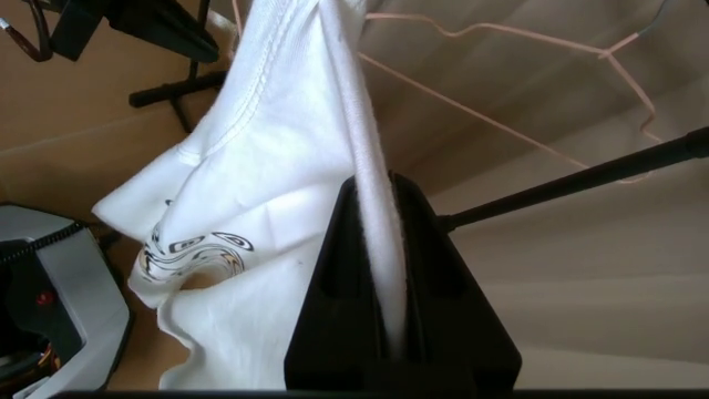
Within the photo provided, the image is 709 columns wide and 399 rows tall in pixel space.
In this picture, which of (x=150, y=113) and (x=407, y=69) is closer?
(x=407, y=69)

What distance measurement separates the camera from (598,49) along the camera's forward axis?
466 millimetres

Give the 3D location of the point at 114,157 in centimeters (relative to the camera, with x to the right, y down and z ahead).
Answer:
(-67.6, -12.0, 101.8)

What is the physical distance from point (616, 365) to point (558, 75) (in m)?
0.56

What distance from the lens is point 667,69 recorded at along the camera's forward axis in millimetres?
424

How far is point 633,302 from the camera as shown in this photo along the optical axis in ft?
1.93

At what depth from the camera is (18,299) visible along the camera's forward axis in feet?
2.33

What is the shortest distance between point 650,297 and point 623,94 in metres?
0.33

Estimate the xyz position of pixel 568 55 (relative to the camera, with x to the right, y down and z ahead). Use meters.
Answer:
(0.314, -0.205, 0.497)

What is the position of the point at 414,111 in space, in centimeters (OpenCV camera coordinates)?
(14.7, -19.5, 78.4)

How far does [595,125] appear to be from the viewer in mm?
514

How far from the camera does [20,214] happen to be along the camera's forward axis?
0.73m

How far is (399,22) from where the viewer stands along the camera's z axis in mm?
686

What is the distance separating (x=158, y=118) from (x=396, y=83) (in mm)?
760

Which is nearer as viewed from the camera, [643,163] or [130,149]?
[643,163]

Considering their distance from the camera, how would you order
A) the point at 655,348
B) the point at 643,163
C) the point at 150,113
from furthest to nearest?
1. the point at 150,113
2. the point at 655,348
3. the point at 643,163

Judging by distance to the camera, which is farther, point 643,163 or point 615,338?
point 615,338

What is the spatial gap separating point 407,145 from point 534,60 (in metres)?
0.36

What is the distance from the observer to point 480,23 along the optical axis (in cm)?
56.8

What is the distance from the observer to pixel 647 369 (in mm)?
627

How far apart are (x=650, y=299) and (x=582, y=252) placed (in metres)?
0.12

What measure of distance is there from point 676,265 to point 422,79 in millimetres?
526

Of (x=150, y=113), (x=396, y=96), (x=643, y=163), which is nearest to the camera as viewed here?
(x=643, y=163)
